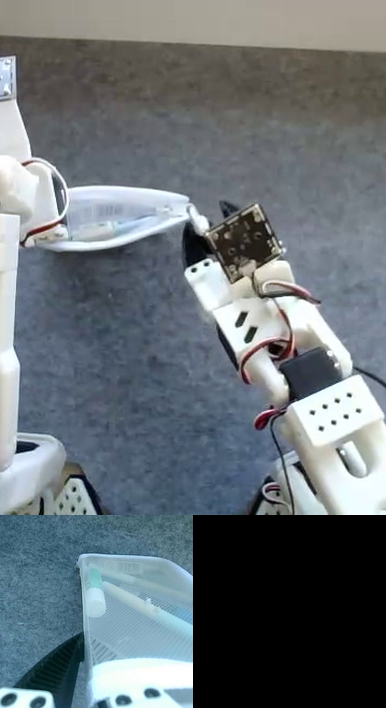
> Along the viewing direction, how far away is the surface at (16, 553)? Round it.
26 cm.
> Can you measure the surface at (10, 651) to the surface at (72, 666)? Round it.
22 cm.
> If you measured straight from the surface at (99, 555) to the surface at (189, 561) with a ruler, what would you get? Round it.
14 cm.
> What's the range from the camera to the surface at (72, 666)? Round it.
11 cm.
> Camera distance of the surface at (130, 527)? Round it.
27 cm.
> Depth to the surface at (189, 561), please. Round it.
29 cm.
> The surface at (10, 651) closer than 20 cm to the lens? Answer yes or no.
No.
